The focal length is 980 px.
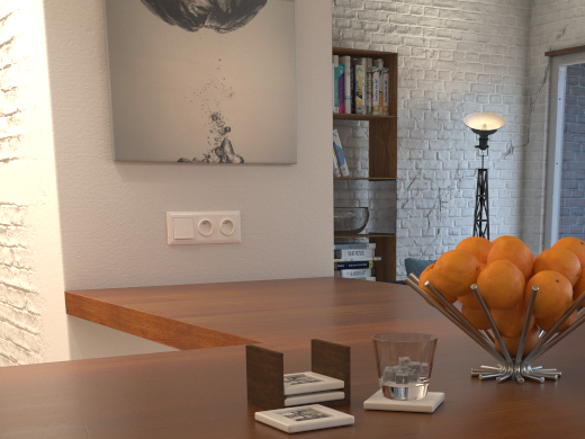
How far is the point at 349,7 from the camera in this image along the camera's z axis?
7.60 m

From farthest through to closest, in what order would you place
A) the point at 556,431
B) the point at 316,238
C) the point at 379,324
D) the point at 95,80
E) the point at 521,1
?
the point at 521,1 > the point at 316,238 > the point at 95,80 > the point at 379,324 > the point at 556,431

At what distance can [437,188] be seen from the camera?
26.3 feet

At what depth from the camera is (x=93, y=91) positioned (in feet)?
10.6

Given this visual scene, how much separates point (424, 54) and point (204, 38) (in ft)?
15.7

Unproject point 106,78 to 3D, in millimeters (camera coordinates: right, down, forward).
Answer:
(-570, -417, 3244)

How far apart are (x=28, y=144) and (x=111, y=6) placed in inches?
21.0

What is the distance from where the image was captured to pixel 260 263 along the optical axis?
3509 mm

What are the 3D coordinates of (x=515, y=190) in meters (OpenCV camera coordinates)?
(1.88, -0.24, 8.42)

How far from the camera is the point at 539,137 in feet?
27.2

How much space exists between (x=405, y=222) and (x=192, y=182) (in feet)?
15.3

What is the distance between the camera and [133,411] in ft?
4.37

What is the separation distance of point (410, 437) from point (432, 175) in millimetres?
6935

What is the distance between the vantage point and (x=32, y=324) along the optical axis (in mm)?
3541

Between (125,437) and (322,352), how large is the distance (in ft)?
1.11

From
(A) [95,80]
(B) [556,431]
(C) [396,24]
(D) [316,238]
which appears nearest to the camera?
(B) [556,431]

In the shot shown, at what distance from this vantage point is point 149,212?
3310 mm

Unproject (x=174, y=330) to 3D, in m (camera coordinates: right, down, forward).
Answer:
(-0.28, 0.26, 2.39)

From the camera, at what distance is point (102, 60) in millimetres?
3240

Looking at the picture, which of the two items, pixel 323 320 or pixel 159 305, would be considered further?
pixel 159 305

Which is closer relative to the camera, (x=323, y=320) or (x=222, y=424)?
(x=222, y=424)

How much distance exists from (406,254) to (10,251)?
15.1 ft

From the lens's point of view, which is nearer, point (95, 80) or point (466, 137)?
point (95, 80)
